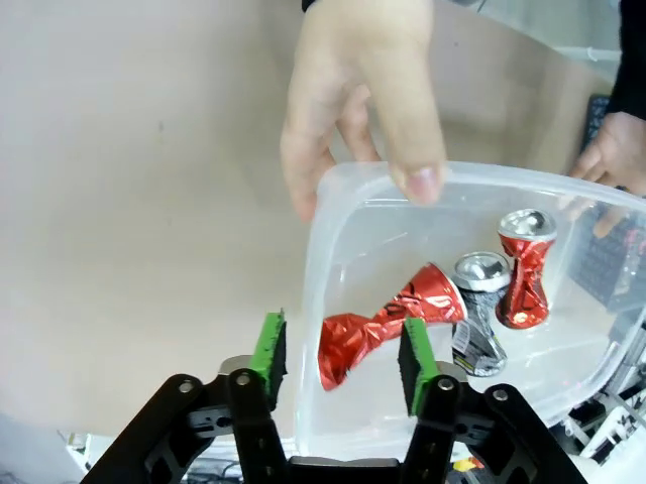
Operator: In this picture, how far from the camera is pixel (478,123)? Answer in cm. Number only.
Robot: 36.9
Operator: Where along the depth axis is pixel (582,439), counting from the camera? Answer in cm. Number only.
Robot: 134.7
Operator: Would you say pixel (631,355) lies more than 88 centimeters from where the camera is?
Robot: yep
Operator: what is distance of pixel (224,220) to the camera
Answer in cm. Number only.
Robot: 34.8
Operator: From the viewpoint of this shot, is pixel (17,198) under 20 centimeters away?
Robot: nope
